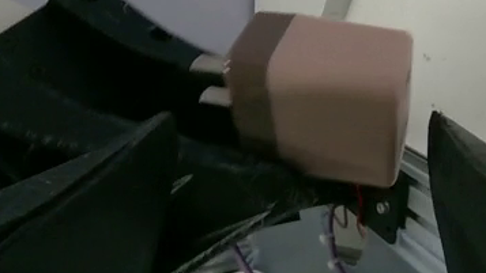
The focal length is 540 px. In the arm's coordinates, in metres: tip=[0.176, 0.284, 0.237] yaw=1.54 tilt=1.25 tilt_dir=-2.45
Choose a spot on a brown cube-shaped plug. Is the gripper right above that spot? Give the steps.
Brown cube-shaped plug: pixel (317, 84)
Going straight down, the gripper lands at: (299, 128)
Gap right in the picture ≈ 0.020 m
Gap up in the picture ≈ 0.015 m
Picture right, in the arm's axes = (cos(yaw), sin(yaw)) = (cos(1.54), sin(1.54)) = (0.031, 1.000)
Picture up, in the arm's axes = (-sin(yaw), cos(yaw)) = (-1.000, 0.031)
Move = gap right × picture right + gap up × picture up = 0.020 × (0.031, 1.000) + 0.015 × (-1.000, 0.031) = (-0.014, 0.020) m
Target = tip + move = (0.176, 0.284) + (-0.014, 0.020) = (0.162, 0.304) m
Distance to move = √((-0.014)² + 0.020²) = 0.024 m
Lined up (within 0.02 m)? 0.024 ≥ 0.02, so no
